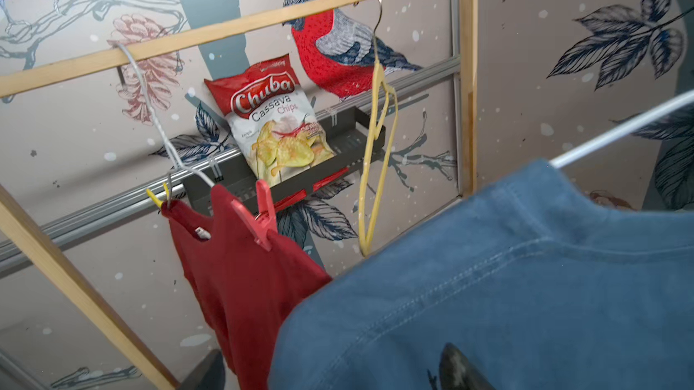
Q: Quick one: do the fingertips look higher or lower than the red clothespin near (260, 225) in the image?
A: lower
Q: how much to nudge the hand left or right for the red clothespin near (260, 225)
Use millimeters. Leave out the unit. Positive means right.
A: -48
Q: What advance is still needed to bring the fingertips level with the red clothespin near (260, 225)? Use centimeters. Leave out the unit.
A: 11.2
